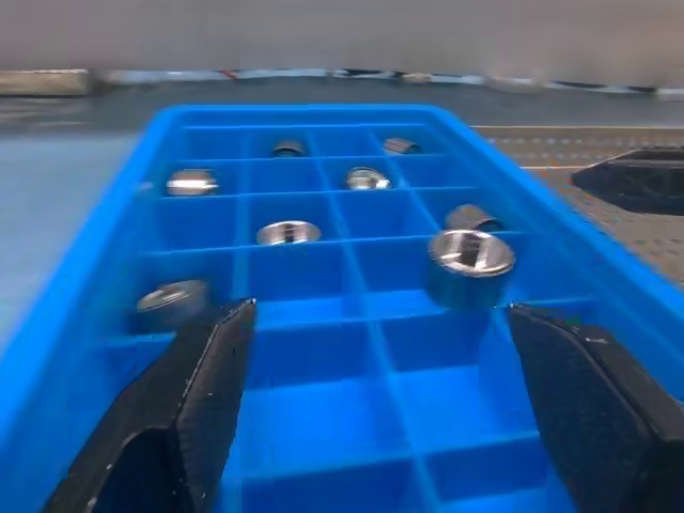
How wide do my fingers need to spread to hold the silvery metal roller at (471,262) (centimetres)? 3.2 centimeters
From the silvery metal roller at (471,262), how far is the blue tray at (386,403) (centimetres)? 7.1 centimeters
